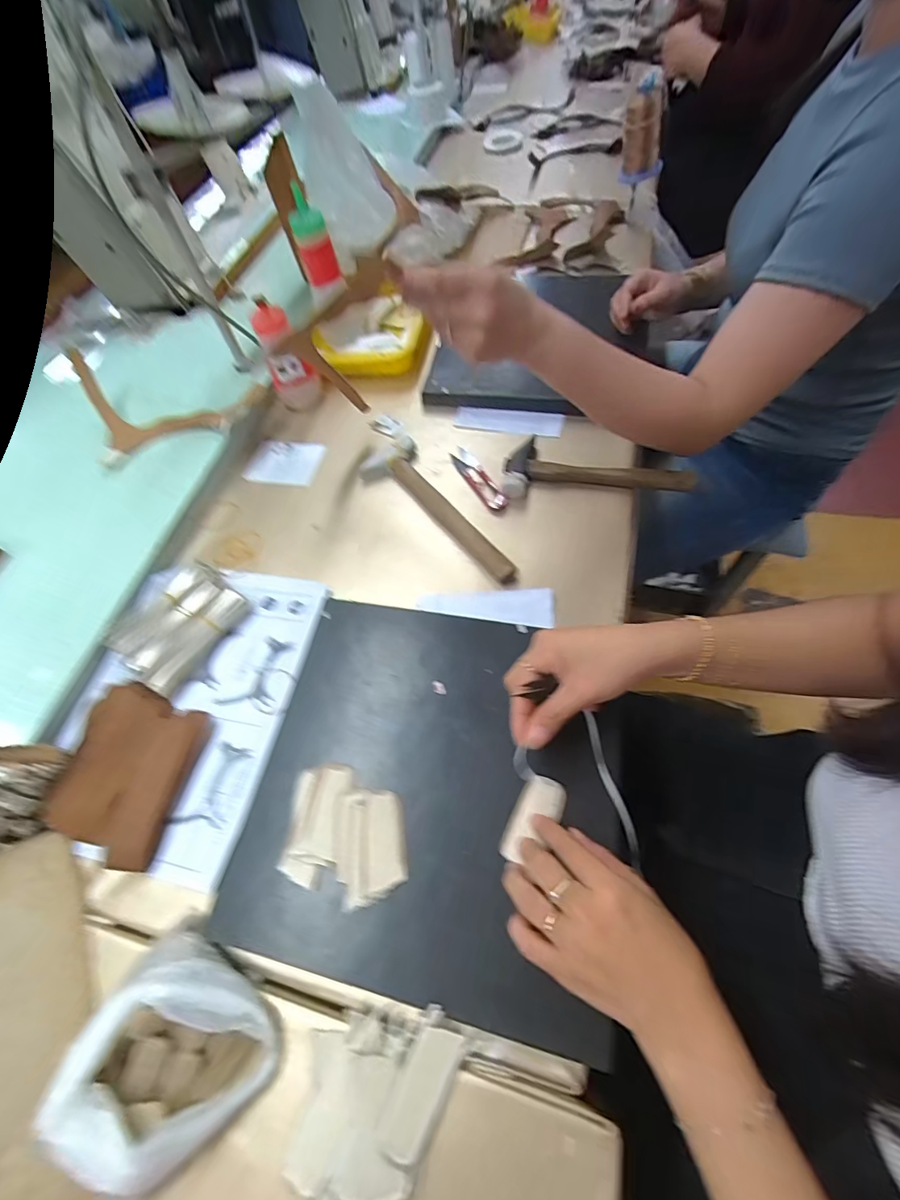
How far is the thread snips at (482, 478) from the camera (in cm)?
57.1
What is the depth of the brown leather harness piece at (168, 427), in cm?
61.5
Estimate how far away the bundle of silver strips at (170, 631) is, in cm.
49.6
